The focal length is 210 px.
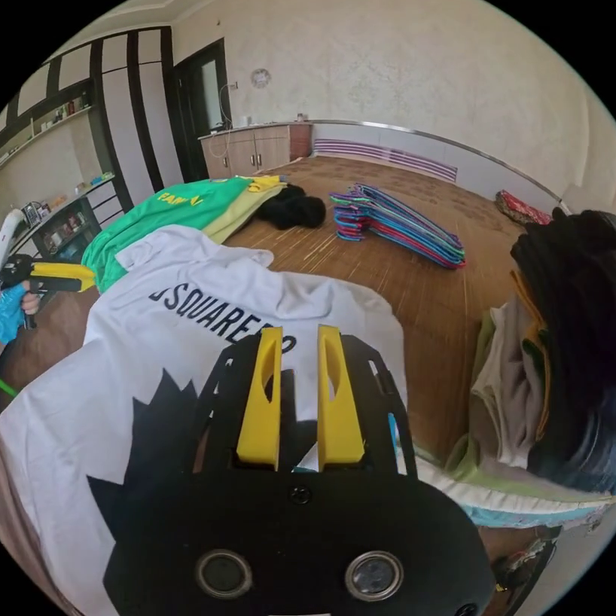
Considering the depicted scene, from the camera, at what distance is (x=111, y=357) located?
285mm

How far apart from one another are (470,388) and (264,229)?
0.70 metres

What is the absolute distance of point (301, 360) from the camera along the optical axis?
0.32 metres

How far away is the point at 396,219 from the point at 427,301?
0.826 ft

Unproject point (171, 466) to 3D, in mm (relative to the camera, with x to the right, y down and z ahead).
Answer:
(-159, 180, 165)

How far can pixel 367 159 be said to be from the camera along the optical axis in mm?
1888

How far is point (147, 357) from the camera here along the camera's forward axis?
0.985ft

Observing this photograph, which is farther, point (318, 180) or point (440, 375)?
point (318, 180)

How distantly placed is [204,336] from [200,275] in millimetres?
168

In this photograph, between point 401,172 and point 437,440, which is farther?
point 401,172

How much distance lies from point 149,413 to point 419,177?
2280mm

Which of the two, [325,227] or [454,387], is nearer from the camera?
[454,387]

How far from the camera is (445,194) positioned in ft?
4.11

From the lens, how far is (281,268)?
0.51 m

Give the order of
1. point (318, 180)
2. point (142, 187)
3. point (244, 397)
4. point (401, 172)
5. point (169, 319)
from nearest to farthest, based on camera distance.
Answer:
1. point (244, 397)
2. point (169, 319)
3. point (318, 180)
4. point (401, 172)
5. point (142, 187)

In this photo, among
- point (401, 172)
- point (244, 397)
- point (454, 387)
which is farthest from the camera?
point (401, 172)

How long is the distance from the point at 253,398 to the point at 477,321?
549 millimetres

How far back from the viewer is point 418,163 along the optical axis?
1687 mm

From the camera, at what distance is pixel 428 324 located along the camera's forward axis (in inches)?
15.76

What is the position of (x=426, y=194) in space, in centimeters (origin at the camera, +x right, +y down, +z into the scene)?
(77.0, -75.2, 114.8)

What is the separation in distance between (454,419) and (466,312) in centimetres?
27.9

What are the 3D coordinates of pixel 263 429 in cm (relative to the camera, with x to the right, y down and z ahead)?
(-1.5, 4.0, 6.1)

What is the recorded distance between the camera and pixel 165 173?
2.63 metres
